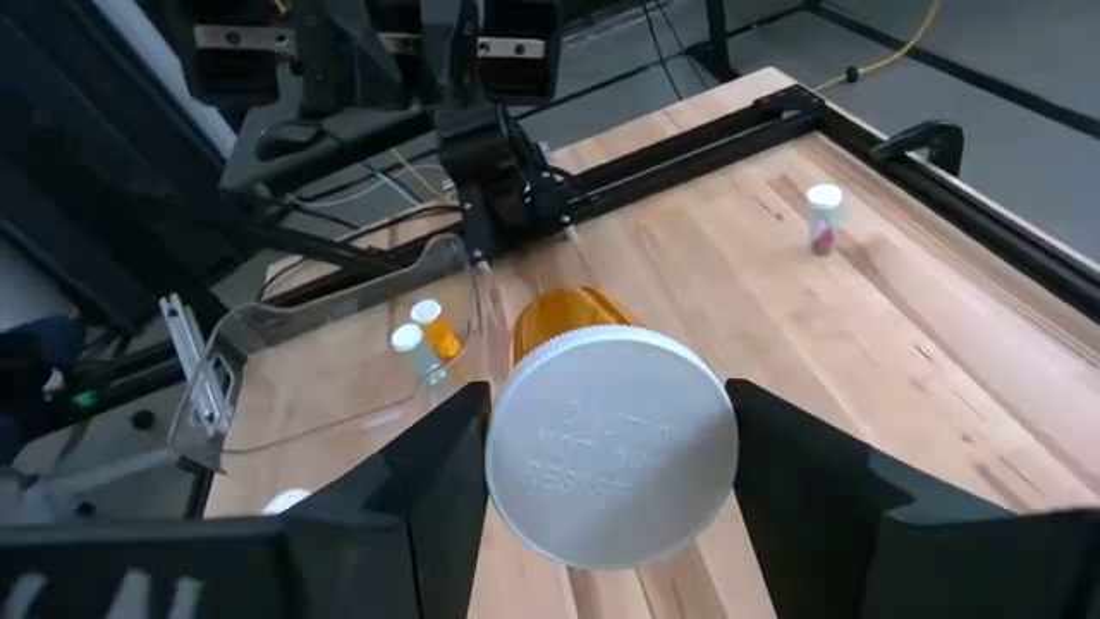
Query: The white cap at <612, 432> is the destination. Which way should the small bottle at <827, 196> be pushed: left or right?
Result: left
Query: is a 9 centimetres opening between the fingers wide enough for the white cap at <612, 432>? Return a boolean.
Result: True
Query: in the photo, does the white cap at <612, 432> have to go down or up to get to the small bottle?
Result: up
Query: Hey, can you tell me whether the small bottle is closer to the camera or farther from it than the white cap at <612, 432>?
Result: farther
